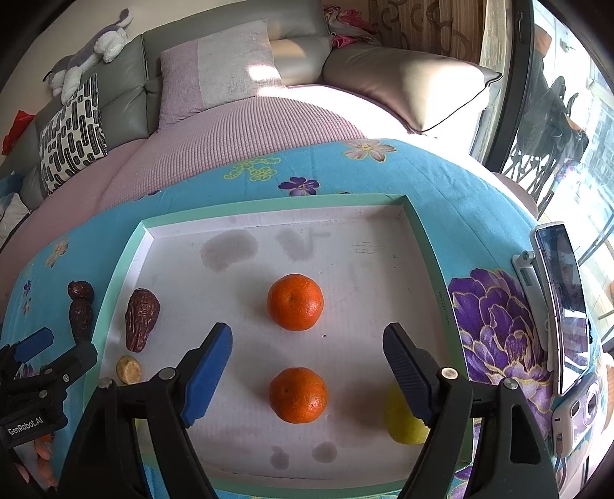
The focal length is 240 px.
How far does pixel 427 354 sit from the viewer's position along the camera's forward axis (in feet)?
0.263

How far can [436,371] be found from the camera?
71 mm

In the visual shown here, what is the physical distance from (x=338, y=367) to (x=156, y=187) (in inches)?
15.97

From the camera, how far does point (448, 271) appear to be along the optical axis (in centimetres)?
18.2

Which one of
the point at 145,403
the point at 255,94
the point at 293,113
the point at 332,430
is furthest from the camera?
the point at 255,94

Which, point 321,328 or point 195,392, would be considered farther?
point 321,328

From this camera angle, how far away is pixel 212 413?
134 mm

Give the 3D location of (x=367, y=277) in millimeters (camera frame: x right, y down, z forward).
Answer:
(51, 11, 190)

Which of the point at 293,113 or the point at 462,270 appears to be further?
the point at 293,113

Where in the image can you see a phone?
(562,307)

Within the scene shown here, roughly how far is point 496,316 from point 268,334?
0.194 meters

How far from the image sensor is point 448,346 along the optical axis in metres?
0.135

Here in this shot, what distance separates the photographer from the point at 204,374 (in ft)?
0.250

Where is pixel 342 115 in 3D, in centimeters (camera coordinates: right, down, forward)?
(7.5, -29.9, 40.2)

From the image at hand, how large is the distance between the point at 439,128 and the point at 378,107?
143 millimetres

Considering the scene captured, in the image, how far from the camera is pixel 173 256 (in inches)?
8.73

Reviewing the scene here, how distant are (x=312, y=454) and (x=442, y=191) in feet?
0.985

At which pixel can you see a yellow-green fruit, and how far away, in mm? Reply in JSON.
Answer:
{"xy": [403, 426], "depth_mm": 101}

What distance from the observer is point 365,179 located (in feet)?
0.884
